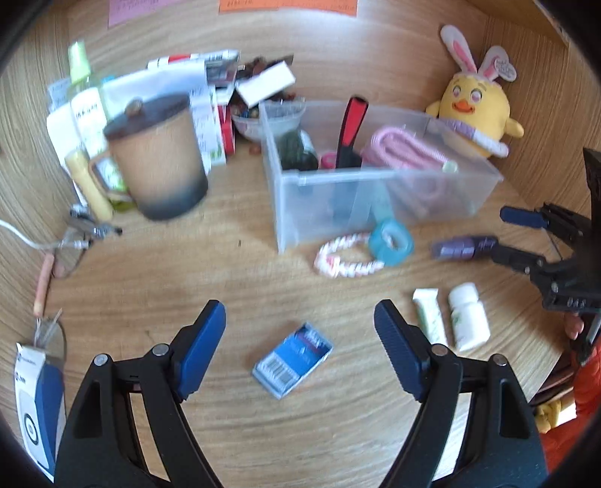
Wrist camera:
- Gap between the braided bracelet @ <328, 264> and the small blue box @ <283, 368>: 4.3 centimeters
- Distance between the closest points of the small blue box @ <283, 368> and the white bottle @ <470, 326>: 9.6 centimeters
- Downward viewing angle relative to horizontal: 52°
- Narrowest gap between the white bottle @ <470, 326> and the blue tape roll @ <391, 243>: 4.9 centimeters
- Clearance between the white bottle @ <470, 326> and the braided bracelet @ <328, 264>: 6.3 centimeters
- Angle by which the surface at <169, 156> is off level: 89°
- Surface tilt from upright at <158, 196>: 0°
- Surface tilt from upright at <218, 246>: 90°
